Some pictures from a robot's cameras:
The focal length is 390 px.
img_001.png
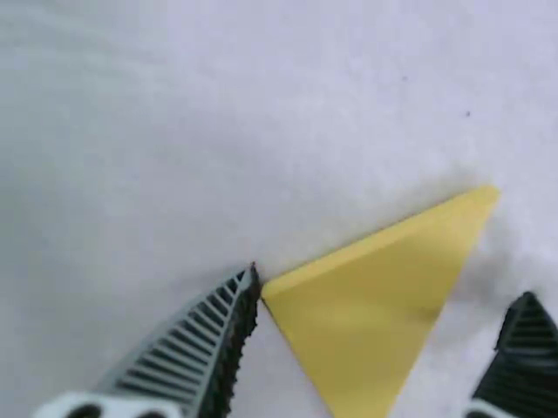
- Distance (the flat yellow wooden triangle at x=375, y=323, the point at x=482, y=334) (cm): 3.1
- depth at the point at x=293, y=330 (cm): 11.6
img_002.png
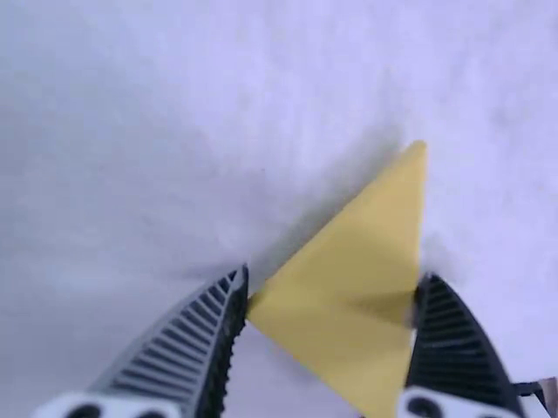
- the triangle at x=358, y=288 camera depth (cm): 11.3
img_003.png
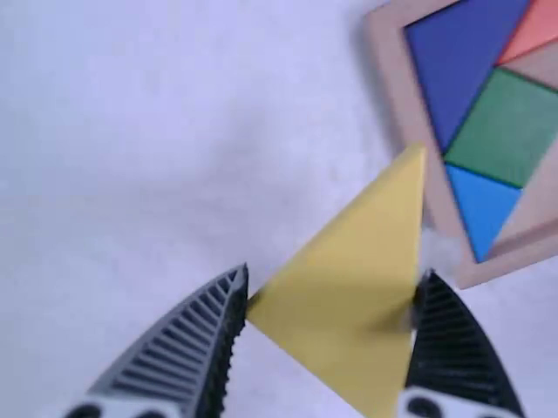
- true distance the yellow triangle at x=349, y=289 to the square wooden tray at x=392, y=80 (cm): 7.9
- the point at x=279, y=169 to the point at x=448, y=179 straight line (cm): 6.7
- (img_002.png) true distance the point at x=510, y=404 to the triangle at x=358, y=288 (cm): 4.6
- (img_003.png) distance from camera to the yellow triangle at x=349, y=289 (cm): 11.3
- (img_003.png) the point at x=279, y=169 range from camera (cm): 16.3
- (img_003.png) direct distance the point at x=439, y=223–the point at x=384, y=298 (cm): 6.6
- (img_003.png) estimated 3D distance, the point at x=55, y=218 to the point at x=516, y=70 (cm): 19.6
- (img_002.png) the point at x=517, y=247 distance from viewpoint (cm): 13.2
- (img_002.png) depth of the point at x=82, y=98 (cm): 8.9
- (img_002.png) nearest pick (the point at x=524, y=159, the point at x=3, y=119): point at x=3, y=119
